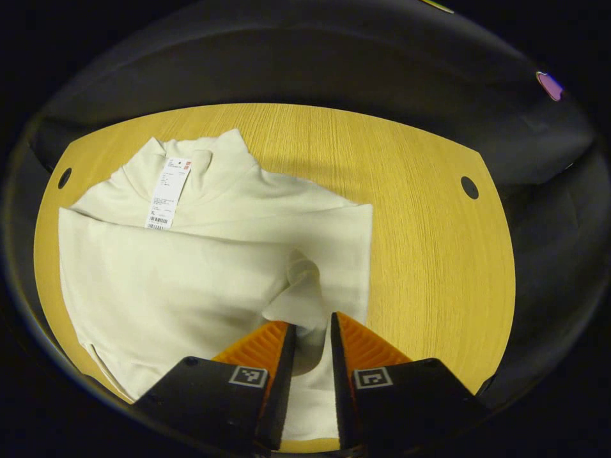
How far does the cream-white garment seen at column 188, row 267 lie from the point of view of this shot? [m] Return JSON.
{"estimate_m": 0.189}
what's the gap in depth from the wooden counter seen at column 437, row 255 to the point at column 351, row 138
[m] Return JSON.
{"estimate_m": 0.042}
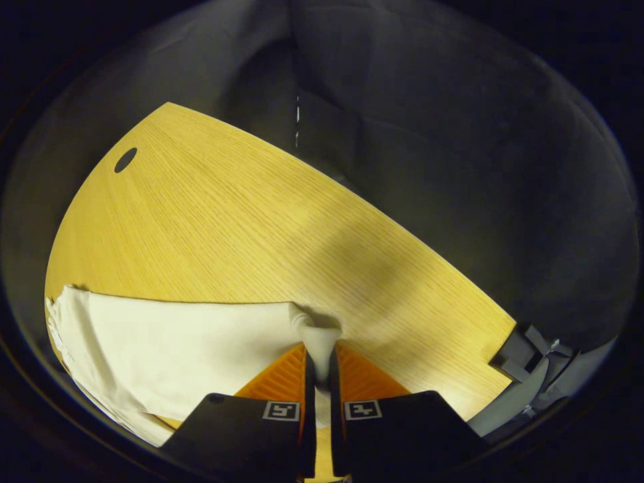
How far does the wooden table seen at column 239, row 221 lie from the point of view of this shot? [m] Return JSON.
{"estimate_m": 0.173}
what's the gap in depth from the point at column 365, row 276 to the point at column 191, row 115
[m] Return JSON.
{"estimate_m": 0.084}
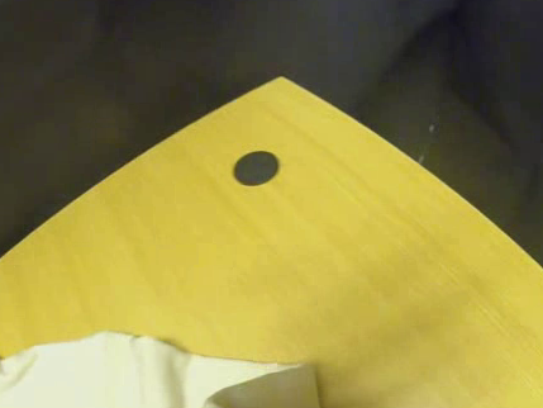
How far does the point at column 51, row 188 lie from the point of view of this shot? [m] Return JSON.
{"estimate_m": 0.506}
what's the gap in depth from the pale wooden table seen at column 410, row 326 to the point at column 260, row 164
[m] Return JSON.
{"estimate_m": 0.169}
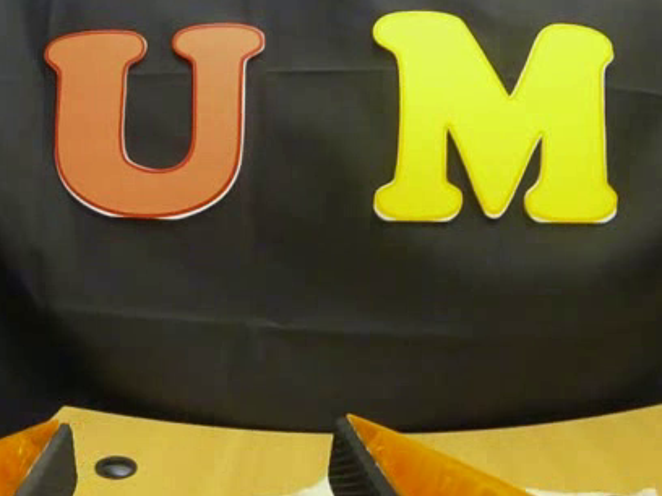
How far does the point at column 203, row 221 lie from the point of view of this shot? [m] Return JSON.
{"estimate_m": 0.640}
